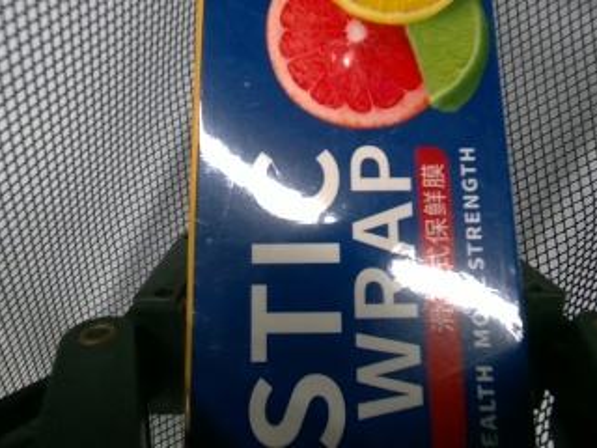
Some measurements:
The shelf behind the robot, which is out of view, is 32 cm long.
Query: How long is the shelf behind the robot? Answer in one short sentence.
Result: The shelf is 32 cm long.
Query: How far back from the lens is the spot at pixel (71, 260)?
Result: About 202 millimetres.
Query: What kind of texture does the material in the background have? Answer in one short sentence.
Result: It has a mesh texture with many small holes.
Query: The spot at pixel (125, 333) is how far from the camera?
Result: About 68 millimetres.
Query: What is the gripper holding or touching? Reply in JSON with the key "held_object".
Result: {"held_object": "blue box of plastic wrap"}
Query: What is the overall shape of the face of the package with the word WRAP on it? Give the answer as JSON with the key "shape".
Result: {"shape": "rectangular"}
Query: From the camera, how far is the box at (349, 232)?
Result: About 70 millimetres.
